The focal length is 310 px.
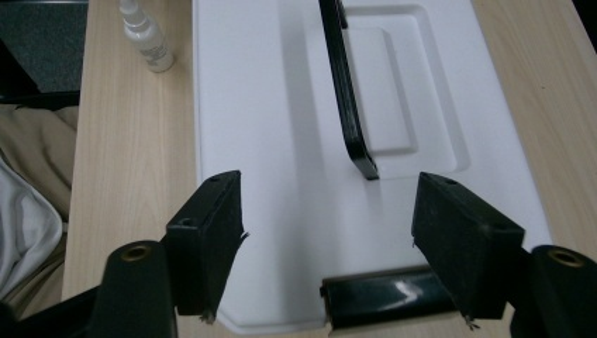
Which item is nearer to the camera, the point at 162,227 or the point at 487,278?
the point at 487,278

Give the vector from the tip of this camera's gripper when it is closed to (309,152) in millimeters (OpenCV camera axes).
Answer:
(-3, -15, 48)

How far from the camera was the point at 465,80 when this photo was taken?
0.191m

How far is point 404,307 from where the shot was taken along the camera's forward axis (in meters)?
0.140

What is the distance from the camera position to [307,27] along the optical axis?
188mm

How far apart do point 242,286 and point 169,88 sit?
0.827ft

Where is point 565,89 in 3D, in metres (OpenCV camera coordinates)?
(0.322, -0.096, 0.366)

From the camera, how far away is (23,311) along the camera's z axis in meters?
0.327

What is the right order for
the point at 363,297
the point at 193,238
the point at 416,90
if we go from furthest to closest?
the point at 416,90 > the point at 363,297 > the point at 193,238

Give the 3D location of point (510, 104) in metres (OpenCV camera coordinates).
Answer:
(0.247, -0.074, 0.353)

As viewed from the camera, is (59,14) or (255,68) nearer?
(255,68)

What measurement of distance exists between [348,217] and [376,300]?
40 millimetres

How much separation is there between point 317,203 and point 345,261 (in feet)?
0.100

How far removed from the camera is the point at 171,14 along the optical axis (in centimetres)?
34.5

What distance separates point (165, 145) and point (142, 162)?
2.6 centimetres

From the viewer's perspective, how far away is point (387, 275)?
0.471 ft

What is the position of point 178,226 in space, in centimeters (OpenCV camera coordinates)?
(-2.6, 1.3, 6.7)

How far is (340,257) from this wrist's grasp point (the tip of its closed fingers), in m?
0.049

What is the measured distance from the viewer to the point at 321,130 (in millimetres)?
166

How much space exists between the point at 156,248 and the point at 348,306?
10.0cm

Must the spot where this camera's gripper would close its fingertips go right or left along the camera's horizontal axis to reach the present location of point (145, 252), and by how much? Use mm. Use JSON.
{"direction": "left", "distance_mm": 41}

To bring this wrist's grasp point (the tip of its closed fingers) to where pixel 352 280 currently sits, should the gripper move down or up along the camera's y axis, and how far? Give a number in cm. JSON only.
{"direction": "down", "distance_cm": 4.5}

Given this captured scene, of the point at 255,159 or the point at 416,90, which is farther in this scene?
the point at 416,90

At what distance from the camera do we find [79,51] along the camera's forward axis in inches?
40.90

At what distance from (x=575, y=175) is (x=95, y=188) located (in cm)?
49.7

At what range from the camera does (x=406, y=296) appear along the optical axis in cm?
14.1

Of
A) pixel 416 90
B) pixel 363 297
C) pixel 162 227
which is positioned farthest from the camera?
pixel 162 227
